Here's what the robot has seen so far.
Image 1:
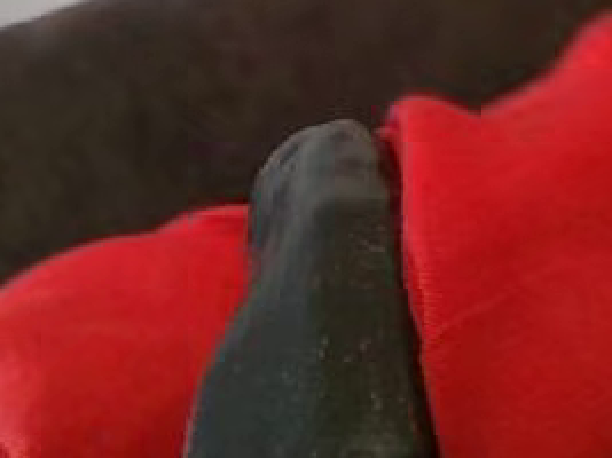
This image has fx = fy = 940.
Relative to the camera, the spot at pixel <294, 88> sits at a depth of 55.4cm.
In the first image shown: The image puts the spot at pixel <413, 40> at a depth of 54.1cm.
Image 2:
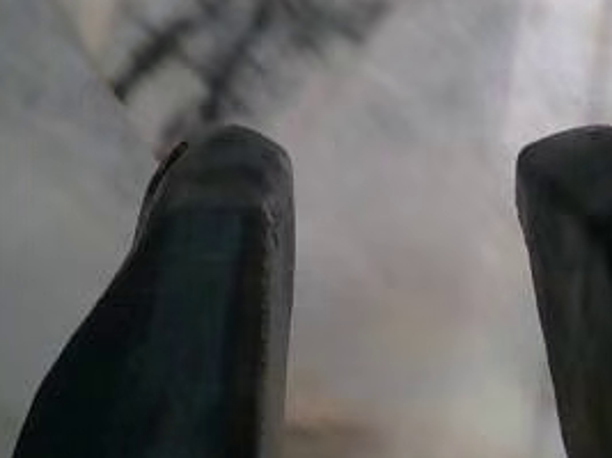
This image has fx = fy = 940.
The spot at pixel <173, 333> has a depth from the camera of 6.4cm.
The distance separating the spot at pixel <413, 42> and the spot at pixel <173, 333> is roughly 57.2cm.
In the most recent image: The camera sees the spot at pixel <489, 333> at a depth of 63.2cm.
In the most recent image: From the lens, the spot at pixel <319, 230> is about 64.3cm away.
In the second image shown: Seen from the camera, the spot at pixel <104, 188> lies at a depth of 66.6cm.
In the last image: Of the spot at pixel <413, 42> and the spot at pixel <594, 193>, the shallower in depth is the spot at pixel <594, 193>.
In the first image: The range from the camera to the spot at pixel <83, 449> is 7.7cm.
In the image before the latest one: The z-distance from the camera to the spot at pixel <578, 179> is 6.6cm.
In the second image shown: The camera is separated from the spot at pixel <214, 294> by 6.7cm.
